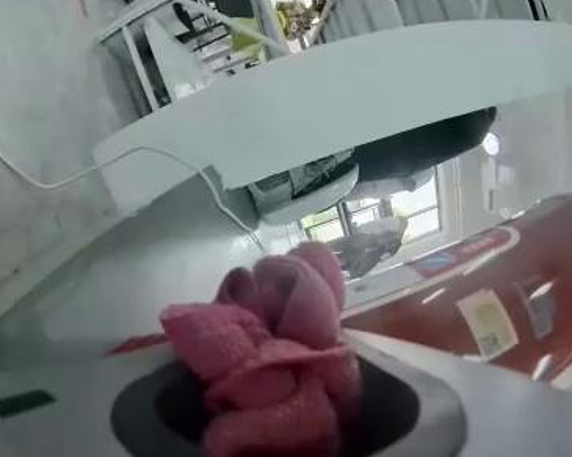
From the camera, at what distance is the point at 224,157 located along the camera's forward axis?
1.789 ft

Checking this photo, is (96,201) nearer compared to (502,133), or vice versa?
(96,201)

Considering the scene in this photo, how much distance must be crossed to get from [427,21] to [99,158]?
1.56 meters

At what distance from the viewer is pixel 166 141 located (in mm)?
524

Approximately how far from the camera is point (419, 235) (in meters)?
6.83

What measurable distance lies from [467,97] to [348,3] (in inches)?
33.80

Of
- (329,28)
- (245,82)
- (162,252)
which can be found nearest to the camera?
(162,252)

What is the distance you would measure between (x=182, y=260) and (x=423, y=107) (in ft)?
2.22

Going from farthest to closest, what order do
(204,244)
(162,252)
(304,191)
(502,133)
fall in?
1. (502,133)
2. (304,191)
3. (204,244)
4. (162,252)

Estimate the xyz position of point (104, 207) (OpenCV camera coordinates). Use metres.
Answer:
(-0.467, -0.050, 0.527)

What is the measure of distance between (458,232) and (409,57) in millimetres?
7871

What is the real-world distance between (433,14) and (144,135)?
139.5 cm

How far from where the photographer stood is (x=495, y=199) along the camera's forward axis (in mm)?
4887

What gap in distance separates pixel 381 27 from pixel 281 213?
0.86 metres

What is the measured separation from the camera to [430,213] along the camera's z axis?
263.57 inches

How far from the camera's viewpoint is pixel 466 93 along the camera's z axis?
522 millimetres

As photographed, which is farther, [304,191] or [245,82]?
[304,191]

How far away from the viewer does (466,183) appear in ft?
18.37

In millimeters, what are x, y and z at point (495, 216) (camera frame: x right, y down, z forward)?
(5612, -260, 5044)

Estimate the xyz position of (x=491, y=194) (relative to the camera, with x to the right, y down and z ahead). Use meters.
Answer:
(5.384, -0.839, 4.966)

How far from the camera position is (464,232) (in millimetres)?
6226

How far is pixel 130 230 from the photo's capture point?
0.698 ft
